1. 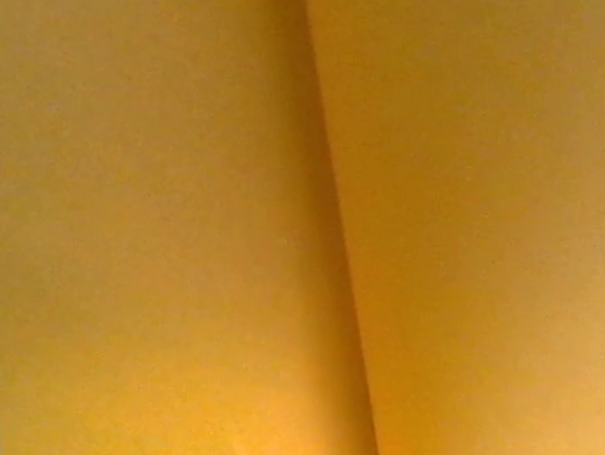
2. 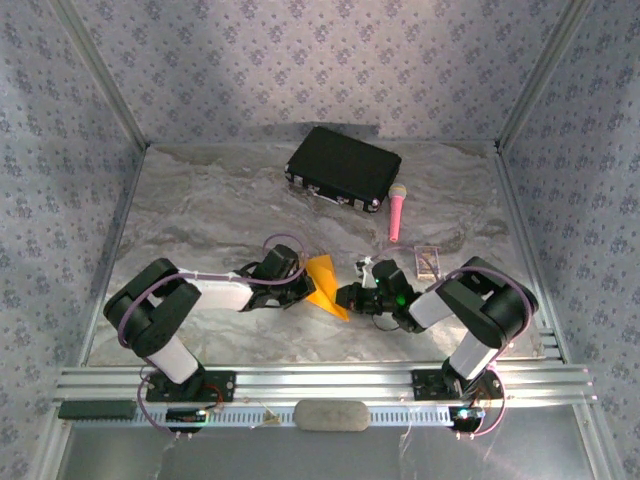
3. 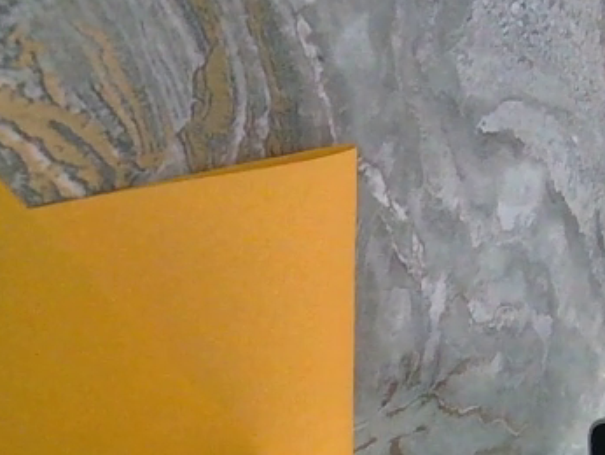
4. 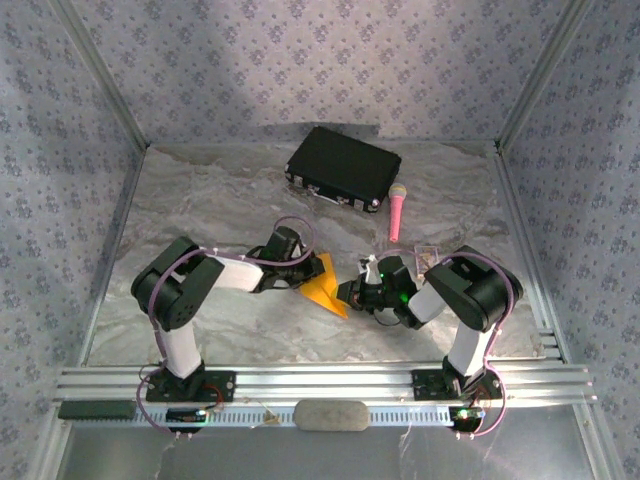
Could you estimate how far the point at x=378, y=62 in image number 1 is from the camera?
approximately 8.0 centimetres

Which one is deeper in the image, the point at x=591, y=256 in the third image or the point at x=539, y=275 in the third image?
the point at x=591, y=256 in the third image

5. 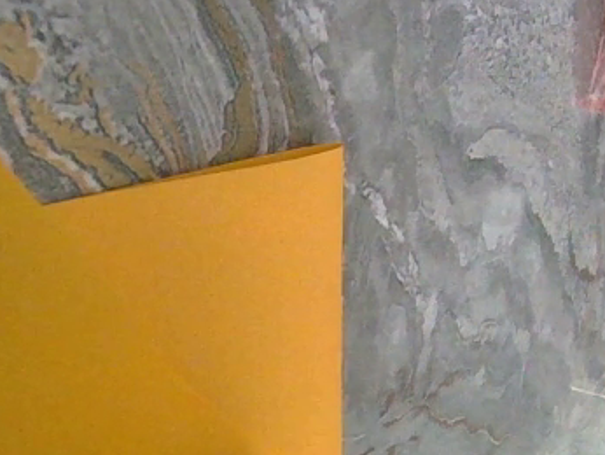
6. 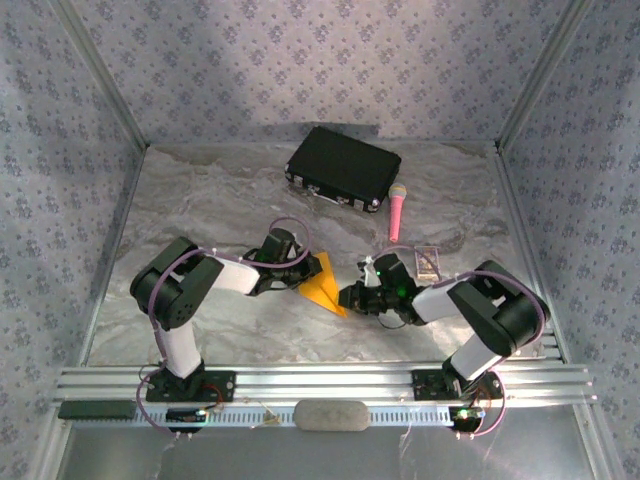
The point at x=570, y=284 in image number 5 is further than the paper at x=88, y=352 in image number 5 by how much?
approximately 14.8 centimetres

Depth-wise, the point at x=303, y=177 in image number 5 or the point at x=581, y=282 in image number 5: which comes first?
the point at x=303, y=177 in image number 5

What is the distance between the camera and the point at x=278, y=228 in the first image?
approximately 8.2 centimetres

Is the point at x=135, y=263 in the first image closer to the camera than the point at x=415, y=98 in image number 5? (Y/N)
Y

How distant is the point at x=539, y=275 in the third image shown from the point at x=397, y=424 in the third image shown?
approximately 6.3 centimetres

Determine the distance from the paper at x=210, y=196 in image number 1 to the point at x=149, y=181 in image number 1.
approximately 0.8 centimetres

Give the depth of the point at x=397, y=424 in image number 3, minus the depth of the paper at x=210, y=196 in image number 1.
5.0 centimetres

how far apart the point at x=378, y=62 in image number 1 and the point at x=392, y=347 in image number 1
approximately 3.6 centimetres

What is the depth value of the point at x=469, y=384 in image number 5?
approximately 15.9 centimetres

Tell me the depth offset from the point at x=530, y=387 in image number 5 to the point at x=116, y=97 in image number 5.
approximately -12.7 centimetres

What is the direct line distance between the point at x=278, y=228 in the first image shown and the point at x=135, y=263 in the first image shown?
approximately 1.9 centimetres

